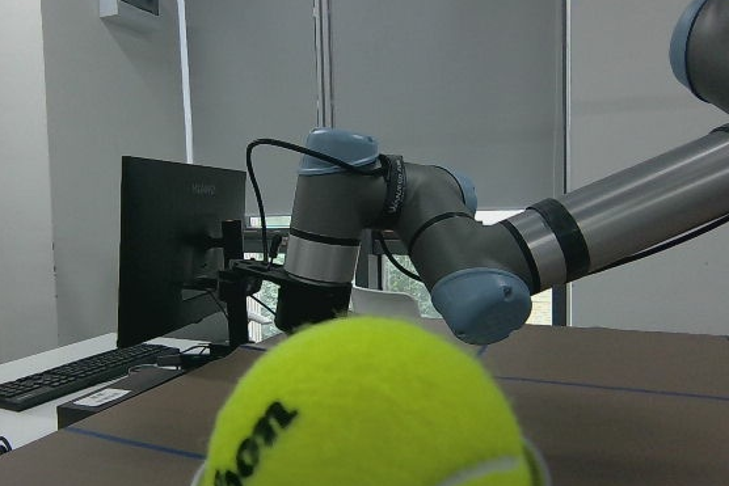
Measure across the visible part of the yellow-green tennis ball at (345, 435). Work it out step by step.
Real size ~ 8.5 cm
Edges: (213, 435), (521, 435)
Size in the image = 521 - 213 = 308 px
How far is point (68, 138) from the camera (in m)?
2.28
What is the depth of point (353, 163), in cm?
57.0
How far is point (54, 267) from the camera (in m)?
2.23
